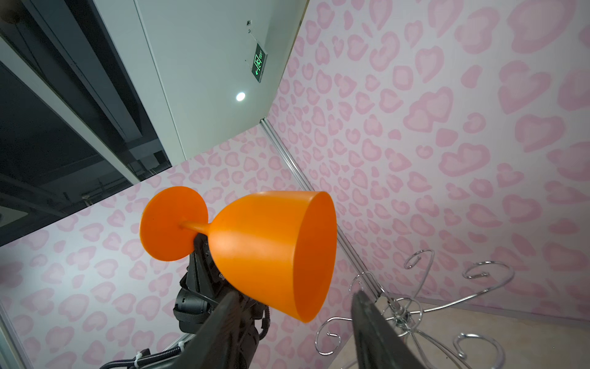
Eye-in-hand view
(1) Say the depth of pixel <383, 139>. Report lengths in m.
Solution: 0.609 m
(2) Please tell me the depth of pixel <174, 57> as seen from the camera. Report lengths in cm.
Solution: 172.2 cm
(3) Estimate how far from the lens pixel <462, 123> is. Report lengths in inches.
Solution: 17.5 in
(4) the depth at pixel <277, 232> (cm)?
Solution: 12.4 cm
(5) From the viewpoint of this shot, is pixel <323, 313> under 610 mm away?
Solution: no
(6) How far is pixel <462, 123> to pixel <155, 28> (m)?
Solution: 1.934 m
